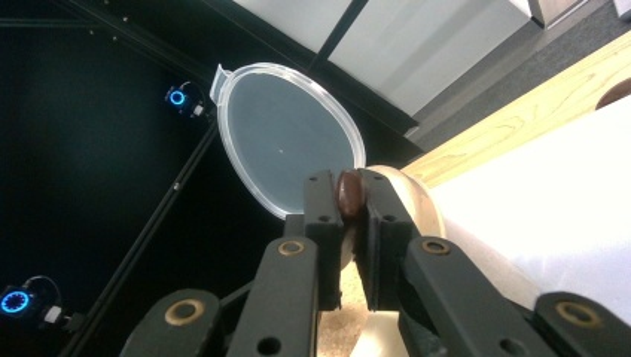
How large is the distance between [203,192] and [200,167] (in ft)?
0.36

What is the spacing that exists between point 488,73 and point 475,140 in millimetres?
1518

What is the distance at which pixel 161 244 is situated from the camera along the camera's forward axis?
44.90 inches

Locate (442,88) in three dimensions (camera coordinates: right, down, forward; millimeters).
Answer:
(736, -516, 1858)

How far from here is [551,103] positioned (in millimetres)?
347

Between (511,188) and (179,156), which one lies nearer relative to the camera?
(511,188)

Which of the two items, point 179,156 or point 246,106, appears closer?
point 246,106

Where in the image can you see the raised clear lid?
[286,146]

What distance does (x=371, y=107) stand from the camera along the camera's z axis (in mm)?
1945

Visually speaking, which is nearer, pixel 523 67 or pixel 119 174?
pixel 119 174

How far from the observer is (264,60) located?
4.703ft

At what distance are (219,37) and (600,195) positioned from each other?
1460 mm

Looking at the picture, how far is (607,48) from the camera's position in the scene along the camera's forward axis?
319 mm

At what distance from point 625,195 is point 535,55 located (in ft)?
5.09

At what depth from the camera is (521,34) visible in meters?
1.53

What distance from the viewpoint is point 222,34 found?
4.567 feet

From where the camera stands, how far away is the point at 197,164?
1.31 meters

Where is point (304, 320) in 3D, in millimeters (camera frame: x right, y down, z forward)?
(-2, 23, 52)
